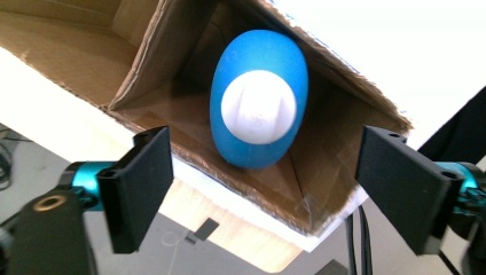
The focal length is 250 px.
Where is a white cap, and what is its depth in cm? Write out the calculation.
Location: (258, 104)
Opposite edges: (259, 70), (259, 143)
Span in the image = 143 − 70 = 73 px
Physical span ≈ 3.6 cm
Depth = focal length × physical span / span in the image = 250 × 3.6 / 73 = 12.3 cm
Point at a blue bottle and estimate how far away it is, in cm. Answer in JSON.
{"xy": [260, 80], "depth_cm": 11.5}
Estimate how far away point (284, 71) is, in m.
0.118
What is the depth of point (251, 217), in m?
0.361
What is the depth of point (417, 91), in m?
0.289
